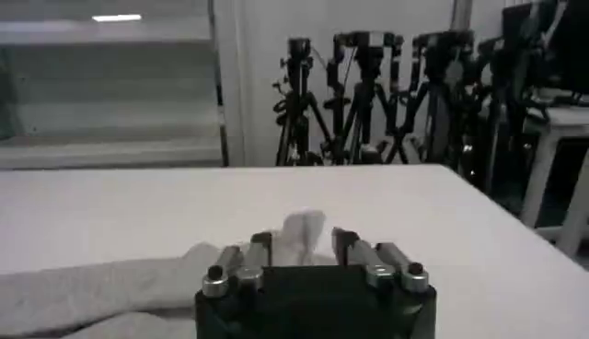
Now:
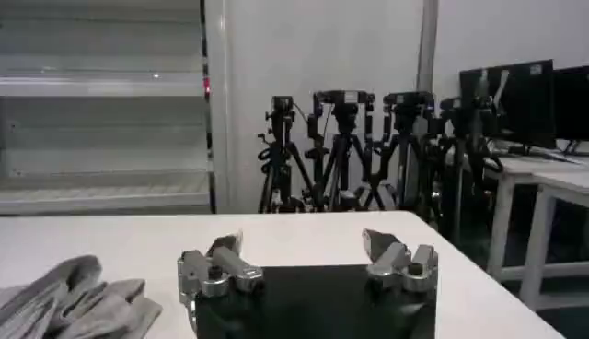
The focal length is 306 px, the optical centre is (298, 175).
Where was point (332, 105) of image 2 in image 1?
[355, 49]
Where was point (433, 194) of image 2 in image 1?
[464, 148]
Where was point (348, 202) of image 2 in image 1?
[369, 157]
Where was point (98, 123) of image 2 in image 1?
[105, 75]
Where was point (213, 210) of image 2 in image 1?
[226, 164]
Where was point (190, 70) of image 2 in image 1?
[195, 10]
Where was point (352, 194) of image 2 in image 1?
[375, 149]
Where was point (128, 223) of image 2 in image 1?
[132, 177]
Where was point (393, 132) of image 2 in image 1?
[422, 80]
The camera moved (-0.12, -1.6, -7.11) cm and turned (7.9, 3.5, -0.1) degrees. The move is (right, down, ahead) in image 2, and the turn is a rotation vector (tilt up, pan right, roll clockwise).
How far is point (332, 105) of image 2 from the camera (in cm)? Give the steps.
Match in image 1: (355, 49)
Lens distortion: small
Without the rotation = (355, 49) rotated by (-7.9, -3.5, 0.1) degrees = (334, 97)
Parallax in y = 97 − 105 = -8 px, too small to triangulate
Depth by eye ≈ 125.8 cm
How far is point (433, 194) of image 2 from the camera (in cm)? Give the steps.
Match in image 1: (464, 148)
Lens distortion: small
Without the rotation = (464, 148) rotated by (-7.9, -3.5, 0.1) degrees = (440, 191)
Parallax in x = 440 − 433 = 7 px, too small to triangulate
Depth by eye ≈ 118.0 cm
